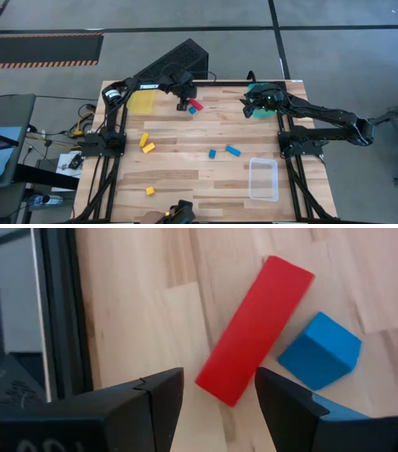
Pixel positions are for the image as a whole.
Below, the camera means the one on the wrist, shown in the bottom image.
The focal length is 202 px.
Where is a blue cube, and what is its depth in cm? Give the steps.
Location: (320, 352)
Endpoints: (300, 380), (345, 329)
Size in pixels = sqrt((345 - 300)**2 + (380 - 329)**2) = 68 px
Real size ~ 3.8 cm
Distance from the camera = focal length * real size / size in pixels = 202 * 3.8 / 68 = 11.3 cm
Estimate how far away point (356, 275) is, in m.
0.119
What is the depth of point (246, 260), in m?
0.134
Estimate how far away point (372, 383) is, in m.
0.114
